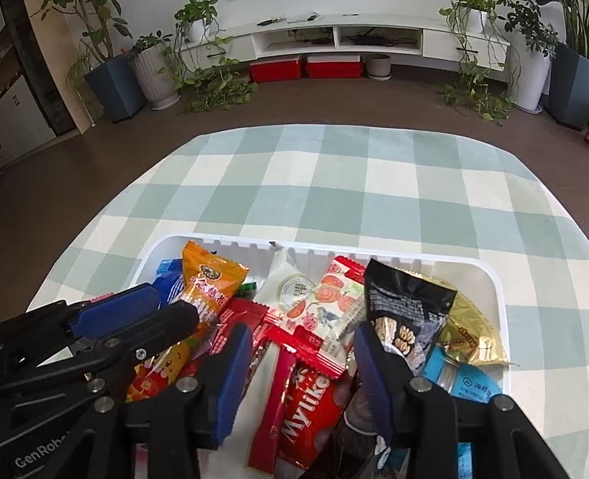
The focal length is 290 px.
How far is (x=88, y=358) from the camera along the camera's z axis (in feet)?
0.262

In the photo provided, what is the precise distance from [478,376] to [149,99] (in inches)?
92.05

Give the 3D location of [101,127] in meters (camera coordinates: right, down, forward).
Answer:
(-1.731, -1.028, 2.045)

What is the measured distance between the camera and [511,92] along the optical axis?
4.201 ft

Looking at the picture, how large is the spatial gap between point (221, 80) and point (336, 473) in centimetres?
200.7

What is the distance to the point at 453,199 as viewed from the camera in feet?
0.832

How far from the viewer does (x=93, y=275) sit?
26.3 cm

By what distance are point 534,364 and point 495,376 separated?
6.1cm

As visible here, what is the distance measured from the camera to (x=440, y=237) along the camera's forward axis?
231 millimetres

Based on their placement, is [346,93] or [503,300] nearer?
[503,300]

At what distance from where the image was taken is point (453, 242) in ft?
0.738

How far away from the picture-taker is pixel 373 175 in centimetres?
28.8

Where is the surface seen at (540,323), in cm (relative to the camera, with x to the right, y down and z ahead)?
(19.5, 6.3, 16.1)

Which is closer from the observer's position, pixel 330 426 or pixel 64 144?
pixel 330 426

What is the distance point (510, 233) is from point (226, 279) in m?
0.250

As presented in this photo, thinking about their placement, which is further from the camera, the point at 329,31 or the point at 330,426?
the point at 329,31

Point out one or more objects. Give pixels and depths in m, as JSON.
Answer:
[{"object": "tray", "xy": [497, 299], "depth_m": 0.154}, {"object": "slim red stick", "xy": [272, 402], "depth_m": 0.128}, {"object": "black walnut packet", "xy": [404, 302], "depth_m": 0.121}, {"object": "dark wrapper", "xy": [339, 463], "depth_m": 0.099}, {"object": "red Myuke packet", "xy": [305, 407], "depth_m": 0.133}]

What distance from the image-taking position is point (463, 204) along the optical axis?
248mm
